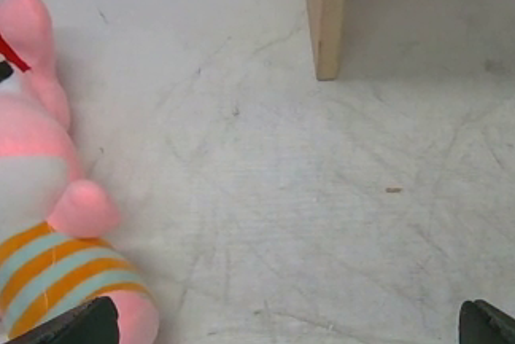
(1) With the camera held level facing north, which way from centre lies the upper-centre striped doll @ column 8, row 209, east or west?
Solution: west
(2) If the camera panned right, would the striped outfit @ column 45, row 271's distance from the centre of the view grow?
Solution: yes
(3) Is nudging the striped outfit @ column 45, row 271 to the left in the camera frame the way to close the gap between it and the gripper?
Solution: no
